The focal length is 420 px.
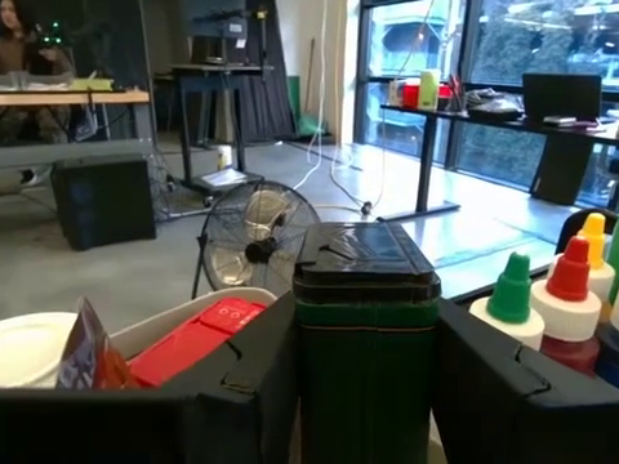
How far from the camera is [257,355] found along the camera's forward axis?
0.229 ft

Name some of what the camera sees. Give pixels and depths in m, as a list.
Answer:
- black cap (366,263): 0.087 m
- red packet (194,340): 0.155 m

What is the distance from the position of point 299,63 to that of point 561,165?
3302mm

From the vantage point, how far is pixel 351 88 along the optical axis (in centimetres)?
486.1

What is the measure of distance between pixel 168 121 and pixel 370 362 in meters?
4.186

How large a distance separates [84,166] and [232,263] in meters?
1.166

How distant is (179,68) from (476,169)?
2694mm

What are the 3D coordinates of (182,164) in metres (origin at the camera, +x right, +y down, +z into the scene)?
(-0.977, -0.521, 3.243)

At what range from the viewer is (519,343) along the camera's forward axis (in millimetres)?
73

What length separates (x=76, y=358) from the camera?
0.321ft

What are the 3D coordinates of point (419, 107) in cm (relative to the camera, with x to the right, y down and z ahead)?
(63.1, -71.0, 237.0)

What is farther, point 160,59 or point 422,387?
point 160,59

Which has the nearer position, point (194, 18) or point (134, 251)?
point (134, 251)

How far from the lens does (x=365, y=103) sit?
4847mm

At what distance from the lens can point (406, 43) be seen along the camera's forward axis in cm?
426.5

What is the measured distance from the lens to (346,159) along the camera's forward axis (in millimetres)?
4503

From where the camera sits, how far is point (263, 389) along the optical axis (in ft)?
0.205

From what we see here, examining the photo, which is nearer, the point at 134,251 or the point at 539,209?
the point at 134,251
